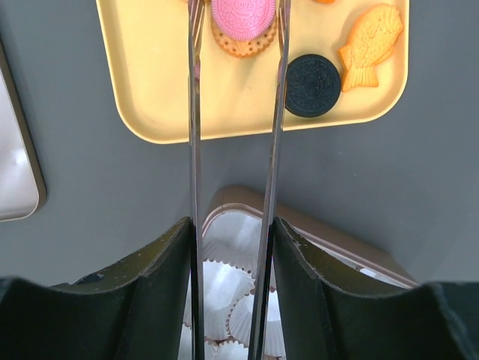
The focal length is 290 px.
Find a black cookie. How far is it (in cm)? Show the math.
Position in the image: (313, 79)
Edge pixels: (312, 116), (315, 54)
Apparent size = √((315 - 312)² + (116 - 54)²) = 62 px
True size ≈ 4.5 cm
Depth = focal length × true size / apparent size = 290 × 4.5 / 62 = 21.0 cm
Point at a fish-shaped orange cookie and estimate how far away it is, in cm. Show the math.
Position in the image: (376, 30)
Edge pixels: (348, 39), (388, 57)
Apparent size = √((388 - 348)² + (57 - 39)²) = 44 px
True size ≈ 3.3 cm
Depth = focal length × true size / apparent size = 290 × 3.3 / 44 = 21.8 cm
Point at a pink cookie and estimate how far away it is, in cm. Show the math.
Position in the image: (243, 19)
Edge pixels: (214, 20), (272, 20)
Apparent size = 272 - 214 = 58 px
True size ≈ 4.0 cm
Depth = focal length × true size / apparent size = 290 × 4.0 / 58 = 20.0 cm
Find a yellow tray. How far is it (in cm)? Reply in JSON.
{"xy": [145, 31], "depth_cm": 21.9}
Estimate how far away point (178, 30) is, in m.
0.22
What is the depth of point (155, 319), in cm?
7.5
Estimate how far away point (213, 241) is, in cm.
23.7
